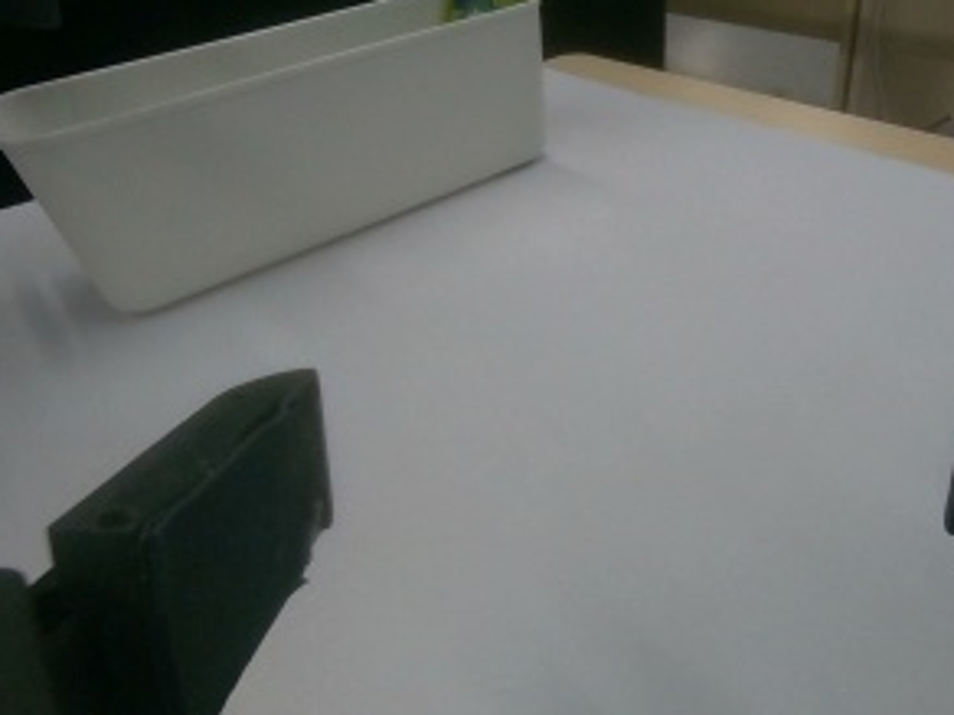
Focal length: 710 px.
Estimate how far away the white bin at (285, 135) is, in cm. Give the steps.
Physical span ≈ 25.7 cm
Edge pixels: (47, 210), (539, 65)
Span in pixels = √((539 − 47)² + (210 − 65)²) = 513 px
Depth = focal length × physical span / span in pixels = 710 × 25.7 / 513 = 35.6 cm
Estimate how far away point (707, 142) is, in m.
0.46
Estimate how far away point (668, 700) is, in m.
0.18
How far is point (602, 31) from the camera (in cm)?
112.5
